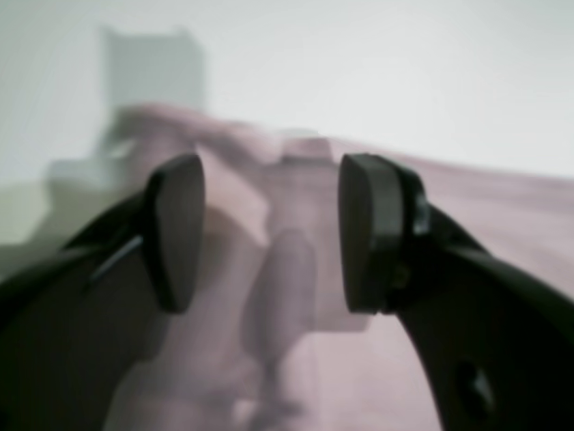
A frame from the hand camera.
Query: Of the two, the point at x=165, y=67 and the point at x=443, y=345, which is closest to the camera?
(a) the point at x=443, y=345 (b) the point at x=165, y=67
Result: (a) the point at x=443, y=345
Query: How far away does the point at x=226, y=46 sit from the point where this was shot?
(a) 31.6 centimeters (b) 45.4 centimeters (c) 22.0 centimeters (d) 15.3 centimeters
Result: (d) 15.3 centimeters
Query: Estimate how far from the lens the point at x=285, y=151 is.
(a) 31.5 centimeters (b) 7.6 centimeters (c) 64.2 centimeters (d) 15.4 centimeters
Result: (d) 15.4 centimeters
